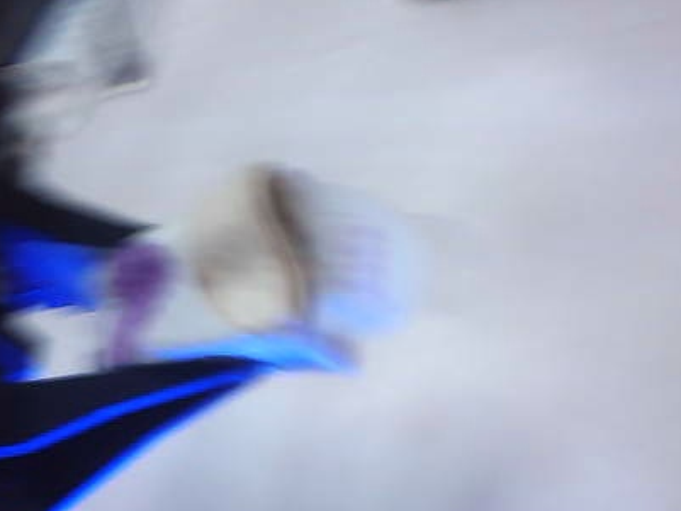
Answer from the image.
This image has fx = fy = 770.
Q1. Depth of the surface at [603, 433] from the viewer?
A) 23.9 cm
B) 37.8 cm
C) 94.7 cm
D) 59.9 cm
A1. A

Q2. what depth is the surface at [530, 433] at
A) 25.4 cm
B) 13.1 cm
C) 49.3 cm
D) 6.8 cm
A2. A

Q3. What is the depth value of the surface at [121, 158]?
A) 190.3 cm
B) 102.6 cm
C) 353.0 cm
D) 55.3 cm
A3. D

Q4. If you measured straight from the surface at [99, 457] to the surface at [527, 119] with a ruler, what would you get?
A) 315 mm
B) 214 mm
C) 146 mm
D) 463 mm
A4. B

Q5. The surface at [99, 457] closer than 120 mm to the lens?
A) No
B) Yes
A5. A

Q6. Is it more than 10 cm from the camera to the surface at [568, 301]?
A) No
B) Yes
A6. B

